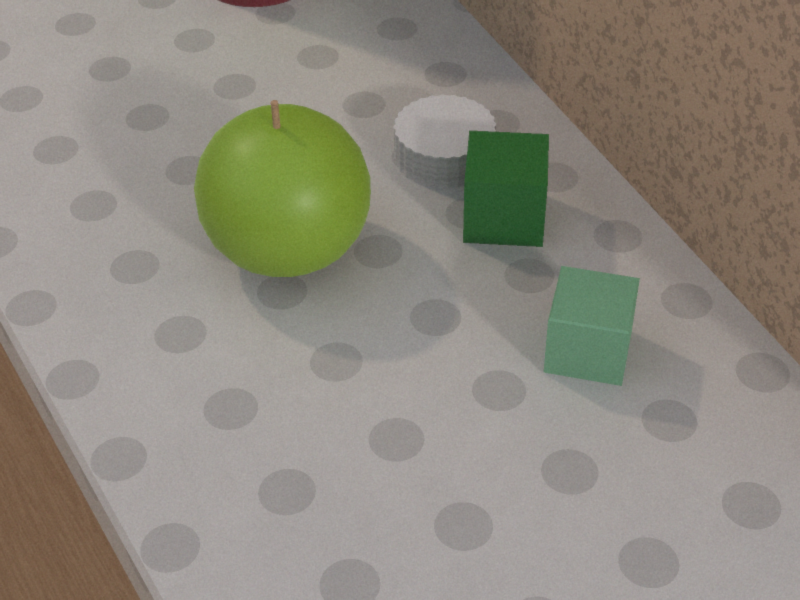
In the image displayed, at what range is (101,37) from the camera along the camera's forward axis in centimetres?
60.2

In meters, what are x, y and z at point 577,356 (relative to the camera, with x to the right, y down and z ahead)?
(0.058, 0.018, 0.450)

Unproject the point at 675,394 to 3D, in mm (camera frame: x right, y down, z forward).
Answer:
(90, 31, 452)

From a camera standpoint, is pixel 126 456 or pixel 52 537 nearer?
pixel 126 456

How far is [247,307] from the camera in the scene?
1.587 ft

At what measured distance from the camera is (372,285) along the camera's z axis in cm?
49.0

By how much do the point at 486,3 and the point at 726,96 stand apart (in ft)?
0.559

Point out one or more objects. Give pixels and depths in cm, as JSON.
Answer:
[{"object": "block", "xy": [590, 325], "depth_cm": 43.9}, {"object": "cube", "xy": [505, 188], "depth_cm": 48.5}]

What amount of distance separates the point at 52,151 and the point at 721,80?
0.262 metres

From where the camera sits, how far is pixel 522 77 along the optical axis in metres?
0.577

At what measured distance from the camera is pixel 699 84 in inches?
18.15

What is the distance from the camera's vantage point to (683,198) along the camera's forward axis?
1.622 ft

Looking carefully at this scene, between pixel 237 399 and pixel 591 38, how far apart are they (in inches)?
7.57

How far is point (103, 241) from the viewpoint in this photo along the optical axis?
1.669ft

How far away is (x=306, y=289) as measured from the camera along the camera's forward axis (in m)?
0.489

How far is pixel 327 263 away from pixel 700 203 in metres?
0.133

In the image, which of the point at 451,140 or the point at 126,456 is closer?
the point at 126,456

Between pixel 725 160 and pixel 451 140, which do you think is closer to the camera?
pixel 725 160
